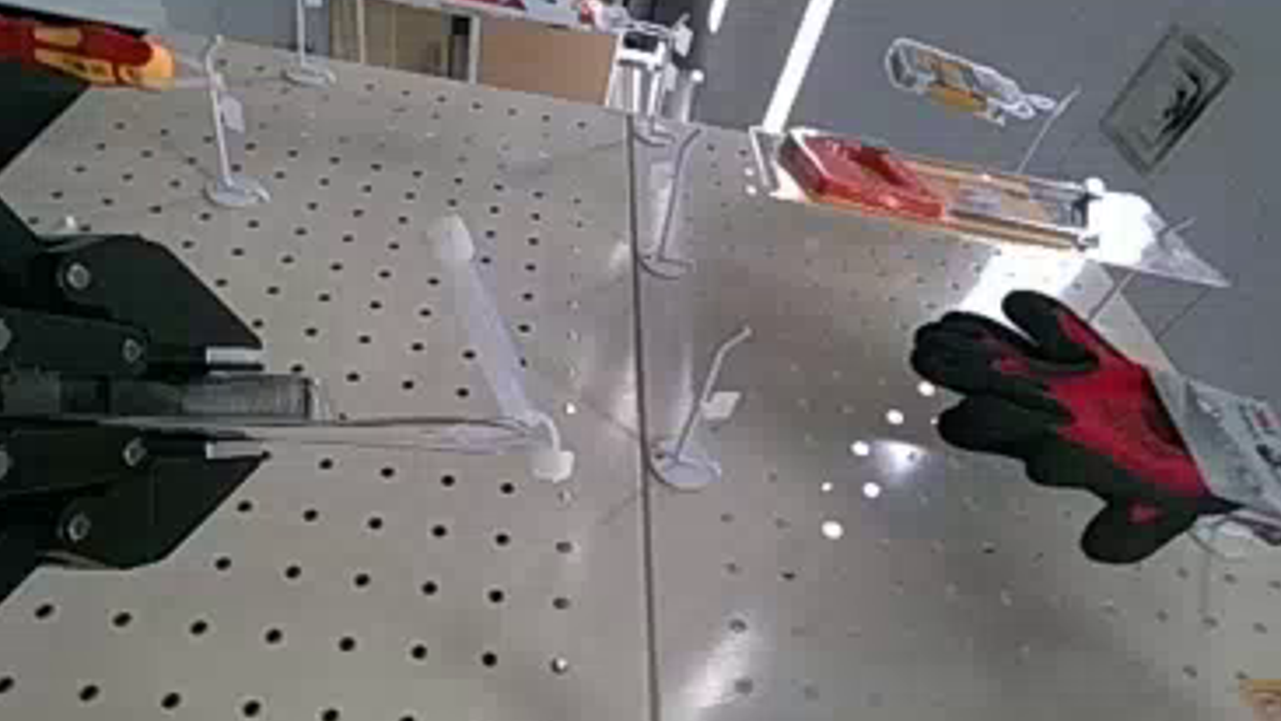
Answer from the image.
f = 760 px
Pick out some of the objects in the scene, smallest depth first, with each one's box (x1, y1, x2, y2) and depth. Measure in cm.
red black work glove: [910, 290, 1236, 564]; 36.1 cm
yellow packaged tool: [886, 38, 1057, 126]; 57.6 cm

